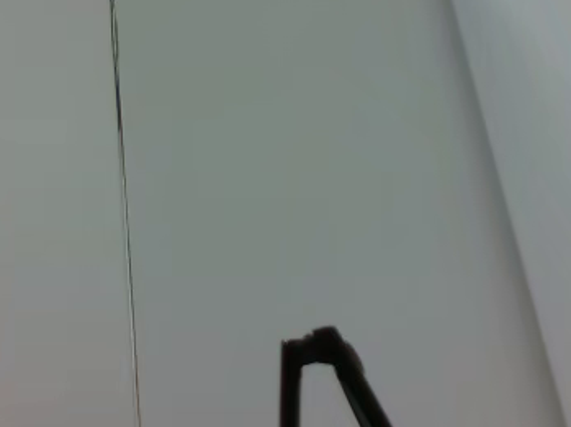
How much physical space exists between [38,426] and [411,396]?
11.80 inches

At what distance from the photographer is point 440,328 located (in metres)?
0.86

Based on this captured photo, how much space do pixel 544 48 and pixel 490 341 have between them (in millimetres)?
254

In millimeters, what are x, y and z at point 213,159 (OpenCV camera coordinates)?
(-64, -48, 874)

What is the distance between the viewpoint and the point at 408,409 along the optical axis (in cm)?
82.8

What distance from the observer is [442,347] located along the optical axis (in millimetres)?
855

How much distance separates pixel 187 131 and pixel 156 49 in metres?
0.09

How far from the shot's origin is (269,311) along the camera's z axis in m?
0.83

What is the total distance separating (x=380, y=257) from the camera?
2.865 feet

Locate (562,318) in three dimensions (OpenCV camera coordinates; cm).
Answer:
(22.8, 8.6, 84.5)

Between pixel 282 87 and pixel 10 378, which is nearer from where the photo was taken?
pixel 10 378

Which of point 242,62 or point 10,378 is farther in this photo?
point 242,62

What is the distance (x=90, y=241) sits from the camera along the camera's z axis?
82.1 centimetres

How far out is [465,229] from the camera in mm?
902

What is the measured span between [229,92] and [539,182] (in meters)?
0.28

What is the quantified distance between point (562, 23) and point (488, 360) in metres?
0.29

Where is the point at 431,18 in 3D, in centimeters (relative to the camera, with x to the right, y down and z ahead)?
(14.4, -19.3, 98.2)

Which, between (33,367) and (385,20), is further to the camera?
(385,20)

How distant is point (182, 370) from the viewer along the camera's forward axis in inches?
31.49

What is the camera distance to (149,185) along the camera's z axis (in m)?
0.85

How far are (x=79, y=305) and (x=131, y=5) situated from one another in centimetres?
29.3
